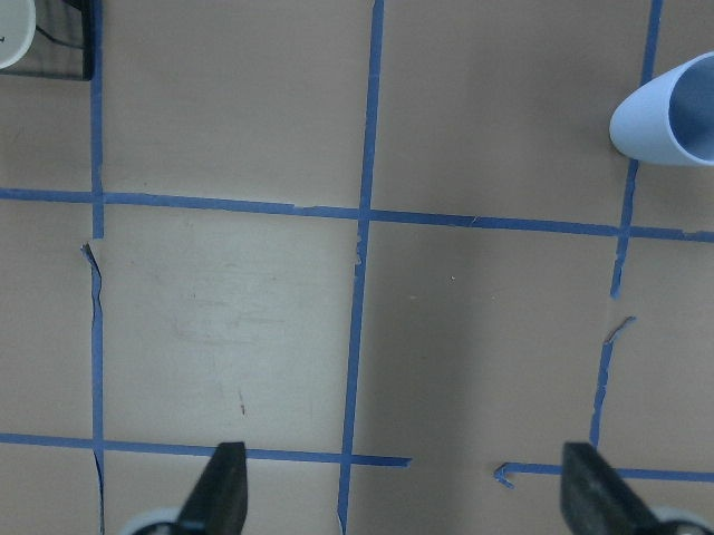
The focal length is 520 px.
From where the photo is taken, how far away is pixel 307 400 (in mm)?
495

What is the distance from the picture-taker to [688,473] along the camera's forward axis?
513mm

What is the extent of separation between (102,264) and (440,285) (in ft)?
1.02

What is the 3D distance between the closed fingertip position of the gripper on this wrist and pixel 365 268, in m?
0.32

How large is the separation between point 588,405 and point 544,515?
12.1 centimetres

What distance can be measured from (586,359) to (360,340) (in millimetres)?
216

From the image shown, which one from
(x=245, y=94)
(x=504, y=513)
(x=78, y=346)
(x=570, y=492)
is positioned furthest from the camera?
(x=504, y=513)

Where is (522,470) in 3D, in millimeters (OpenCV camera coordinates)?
(160, 198, 507)

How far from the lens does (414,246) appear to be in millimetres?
475

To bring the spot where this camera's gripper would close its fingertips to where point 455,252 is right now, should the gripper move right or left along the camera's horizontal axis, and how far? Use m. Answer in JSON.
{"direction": "right", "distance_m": 0.076}

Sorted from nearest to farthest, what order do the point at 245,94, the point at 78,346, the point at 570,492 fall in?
the point at 570,492 → the point at 245,94 → the point at 78,346

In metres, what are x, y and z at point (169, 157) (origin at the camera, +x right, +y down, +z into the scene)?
(-0.170, -0.100, 0.460)

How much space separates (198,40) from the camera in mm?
445

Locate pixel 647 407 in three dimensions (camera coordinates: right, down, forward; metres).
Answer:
(0.279, 0.134, 0.501)

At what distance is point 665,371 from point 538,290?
150mm

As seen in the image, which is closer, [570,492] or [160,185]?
[570,492]

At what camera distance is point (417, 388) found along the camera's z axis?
0.49 metres

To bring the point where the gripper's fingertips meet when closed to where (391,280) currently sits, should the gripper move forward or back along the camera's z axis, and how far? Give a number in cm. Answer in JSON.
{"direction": "forward", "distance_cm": 31.9}

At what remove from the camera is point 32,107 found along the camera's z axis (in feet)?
1.48

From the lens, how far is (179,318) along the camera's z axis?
48.1 cm

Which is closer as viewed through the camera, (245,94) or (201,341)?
(245,94)

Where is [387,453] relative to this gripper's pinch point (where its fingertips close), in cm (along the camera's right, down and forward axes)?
(1.5, 12.1, 34.3)

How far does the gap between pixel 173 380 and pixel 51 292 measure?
0.14 metres

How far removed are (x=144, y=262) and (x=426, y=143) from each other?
10.94 inches

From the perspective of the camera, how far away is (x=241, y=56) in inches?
17.63

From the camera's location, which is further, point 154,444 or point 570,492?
point 154,444

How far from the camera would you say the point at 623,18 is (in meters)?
0.45
